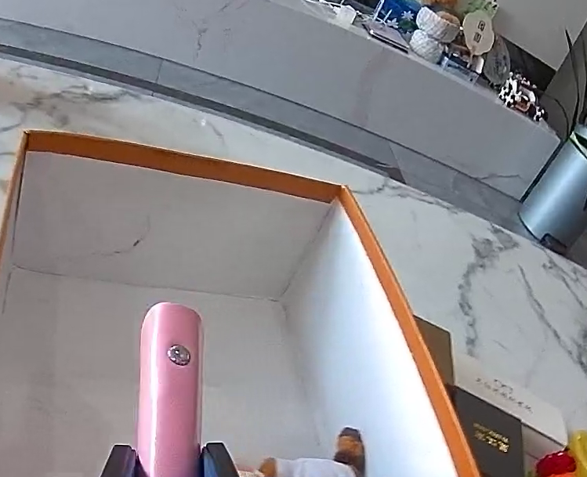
(1) Pick the nearer of pixel <228, 377> and pixel <566, 219>. Use a full sentence.
Solution: Looking at pixel <228, 377> and pixel <566, 219>, the camera sits closer to pixel <228, 377>.
(2) Tell me the distance between pixel <566, 219> and pixel <509, 176>. Give it in feet. Use a full sentence.
Solution: Measured in 3D, the distance from pixel <566, 219> to pixel <509, 176> is 0.9 feet.
(3) Nearer to camera: pixel <509, 176>, or pixel <173, 426>? Use a full sentence.
Solution: In this photo, of pixel <509, 176> and pixel <173, 426>, the one closer to the camera is pixel <173, 426>.
(4) Please give distance of pixel <228, 377> from pixel <569, 139>. Give it in feet. Use a full sentence.
Solution: distance from pixel <228, 377> to pixel <569, 139> is roughly 6.1 feet
(5) Can you tell how far pixel <569, 139> is from the camera, in feet? Use a full sentence.
Solution: The camera depth at pixel <569, 139> is 6.1 feet.
(6) please estimate depth for pixel <324, 138>
Give it in feet. Use a full sentence.
Solution: The depth of pixel <324, 138> is 5.7 feet.
(7) Compute the norm of the vector from pixel <173, 426> to pixel <507, 66>. Give it in feet. Tell me briefly.
Solution: Straight-line distance, pixel <173, 426> to pixel <507, 66>: 7.1 feet.
